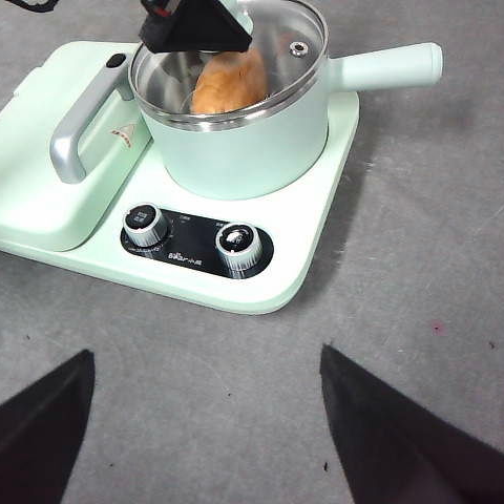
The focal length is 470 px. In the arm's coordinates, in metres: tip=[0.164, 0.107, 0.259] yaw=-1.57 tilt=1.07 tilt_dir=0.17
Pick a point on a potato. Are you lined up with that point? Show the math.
Potato: pixel (227, 85)
Spot straight below the gripper: below the image
Offset right in the image ≈ -0.010 m
Offset up in the image ≈ 0.270 m
Image right, in the arm's axes = (cos(yaw), sin(yaw)) = (cos(-1.57), sin(-1.57)) = (0.001, -1.000)
Image up, in the arm's axes = (-sin(yaw), cos(yaw)) = (1.000, 0.001)
Move = offset right · image right + offset up · image up = -0.010 · (0.001, -1.000) + 0.270 · (1.000, 0.001) = (0.270, 0.010) m
Goal = tip + move = (0.164, 0.107) + (0.270, 0.010) = (0.434, 0.117) m
Length of the move = √(0.270² + 0.010²) = 0.270 m
Lined up (within 0.02 m)? 0.270 ≥ 0.02, so no
